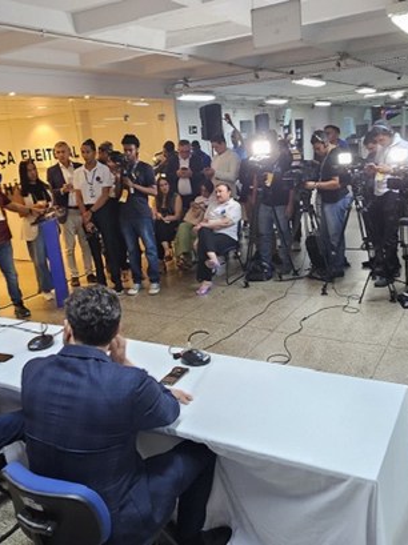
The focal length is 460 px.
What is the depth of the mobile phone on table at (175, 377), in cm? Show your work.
Edges: (166, 385), (185, 366)
True span ≈ 11.3 cm
Span in pixels = sqrt((185 - 166)^2 + (385 - 366)^2) = 27 px
Depth = focal length * true span / span in pixels = 460 * 11.3 / 27 = 192.5 cm
